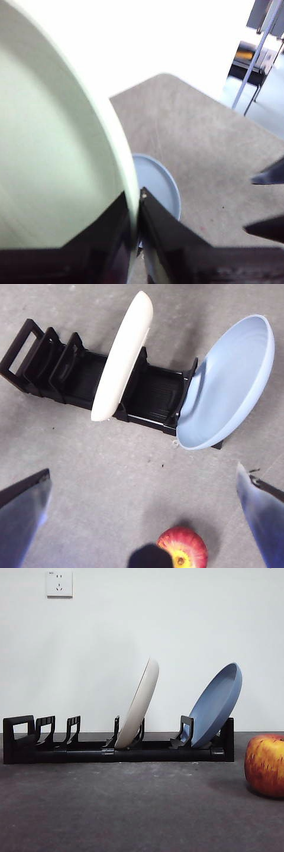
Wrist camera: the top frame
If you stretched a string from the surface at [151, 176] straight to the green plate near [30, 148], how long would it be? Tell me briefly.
approx 398 mm
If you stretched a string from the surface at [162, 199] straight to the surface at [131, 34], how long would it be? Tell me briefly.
approx 531 mm
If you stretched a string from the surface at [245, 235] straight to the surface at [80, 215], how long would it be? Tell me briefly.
approx 583 mm
